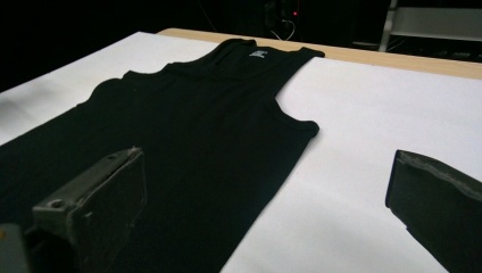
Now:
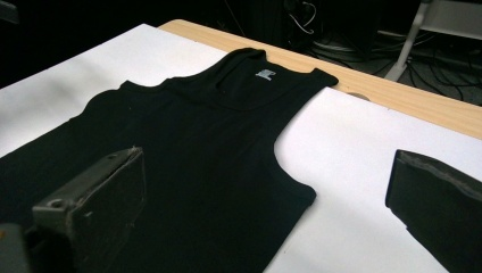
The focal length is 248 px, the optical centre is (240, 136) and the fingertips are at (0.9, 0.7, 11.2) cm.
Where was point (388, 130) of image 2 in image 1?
[374, 78]
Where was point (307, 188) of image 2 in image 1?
[310, 123]
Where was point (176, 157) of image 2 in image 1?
[184, 118]
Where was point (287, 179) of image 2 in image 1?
[291, 120]
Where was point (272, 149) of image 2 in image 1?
[274, 101]
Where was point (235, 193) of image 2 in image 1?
[245, 136]
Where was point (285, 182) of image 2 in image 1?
[290, 122]
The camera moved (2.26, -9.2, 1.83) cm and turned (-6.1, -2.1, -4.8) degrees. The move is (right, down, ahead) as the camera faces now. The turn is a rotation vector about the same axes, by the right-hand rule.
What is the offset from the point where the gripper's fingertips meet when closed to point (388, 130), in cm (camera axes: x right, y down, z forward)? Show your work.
Match in image 1: (374, 78)
Lens distortion: small
Corrected for the turn = (374, 78) rotated by (6.1, 2.1, 4.8) degrees = (396, 60)
Parallax in y = 60 − 130 = -70 px
Pixels from centre = 60 − 136 = -76 px
Depth = (focal length × move down − pixels from centre × move ahead) ÷ parallax = (248 × (-9.2) − (-76) × 1.83) ÷ (-70) = (-2281.6 − (-139.08)) ÷ (-70) = -2142.52 ÷ (-70) = 30.6 cm
Right of the camera ≈ 18.4 cm
Down from the camera ≈ -0.8 cm
From the fingertips = (right, down, depth) − fingertips = (18.4, -0.8, 30.6) − (0.9, 0.7, 11.2) = (17.5, -1.5, 19.4) cm
Is that point where the fingertips would close? no
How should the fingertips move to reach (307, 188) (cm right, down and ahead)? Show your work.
Match in image 1: (310, 123)
Lens distortion: small
Corrected for the turn = (310, 123) rotated by (6.1, 2.1, 4.8) degrees = (323, 102)
Parallax in y = 102 − 188 = -86 px
Pixels from centre = 102 − 136 = -34 px
Depth = (focal length × move down − pixels from centre × move ahead) ÷ parallax = (248 × (-9.2) − (-34) × 1.83) ÷ (-86) = (-2281.6 − (-62.22)) ÷ (-86) = -2219.38 ÷ (-86) = 25.8 cm
Right of the camera = (x − centre x) × depth ÷ focal length = (307 − 240) × 25.8 ÷ 248 = 7.0 cm
Down from the camera = (y − centre y) × depth ÷ focal length = (188 − 136) × 25.8 ÷ 248 = 5.4 cm
From the fingertips = (right, down, depth) − fingertips = (7.0, 5.4, 25.8) − (0.9, 0.7, 11.2) = (6.1, 4.7, 14.6) cm
Is that point where the fingertips would close? no
